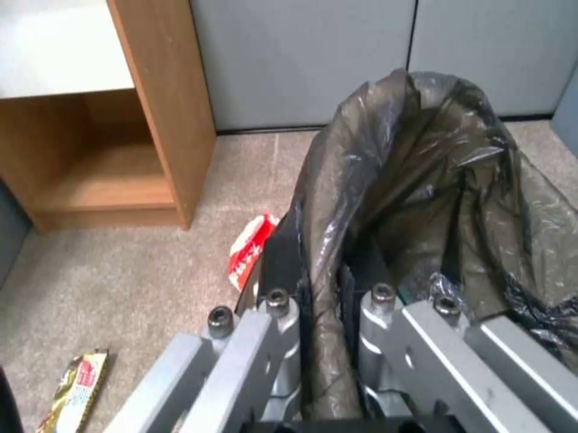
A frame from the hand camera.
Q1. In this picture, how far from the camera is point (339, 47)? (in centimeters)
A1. 79.6 centimeters or so.

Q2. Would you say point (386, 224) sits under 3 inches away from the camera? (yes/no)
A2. No.

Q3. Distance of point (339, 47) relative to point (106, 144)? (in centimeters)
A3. About 69.4 centimeters apart.

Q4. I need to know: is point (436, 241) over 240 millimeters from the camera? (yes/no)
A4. No.

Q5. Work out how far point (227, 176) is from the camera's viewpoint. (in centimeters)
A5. 84.2 centimeters or so.

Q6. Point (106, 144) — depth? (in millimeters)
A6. 857 millimeters or so.

